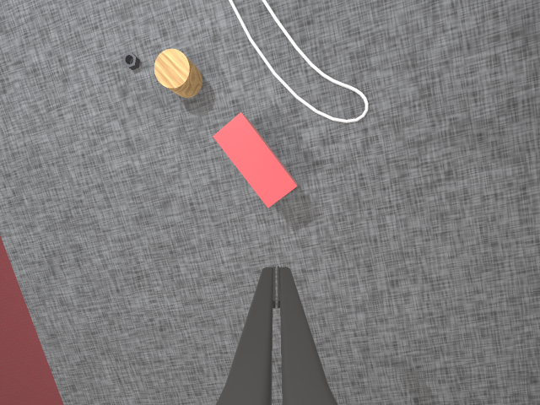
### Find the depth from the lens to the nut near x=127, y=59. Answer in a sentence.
Its depth is about 30.2 centimetres.

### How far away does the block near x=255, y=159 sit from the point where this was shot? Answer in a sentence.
I'd say 25.5 centimetres.

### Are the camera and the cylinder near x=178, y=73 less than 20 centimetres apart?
nope

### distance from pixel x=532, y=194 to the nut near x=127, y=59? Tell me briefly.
Around 50.8 centimetres.

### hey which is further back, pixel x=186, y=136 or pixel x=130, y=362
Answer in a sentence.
It's pixel x=130, y=362.

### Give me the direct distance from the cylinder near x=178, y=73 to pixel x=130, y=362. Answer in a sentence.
The distance is about 41.4 centimetres.

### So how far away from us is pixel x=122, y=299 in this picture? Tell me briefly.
Somewhere near 35.6 centimetres.

